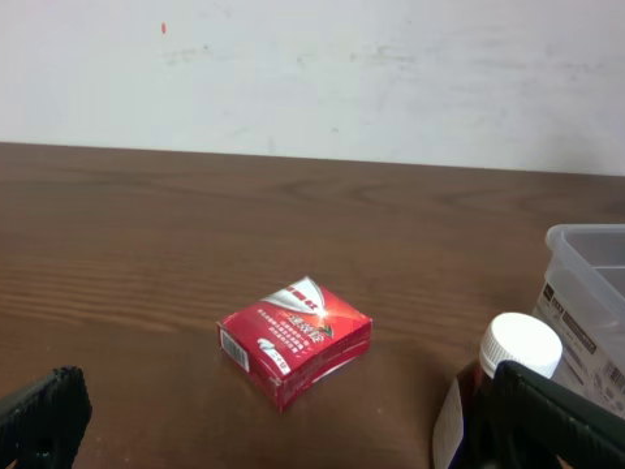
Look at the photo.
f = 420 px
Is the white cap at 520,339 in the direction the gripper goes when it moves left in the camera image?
no
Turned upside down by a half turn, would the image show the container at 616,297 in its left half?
yes
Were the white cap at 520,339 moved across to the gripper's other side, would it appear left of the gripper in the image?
yes
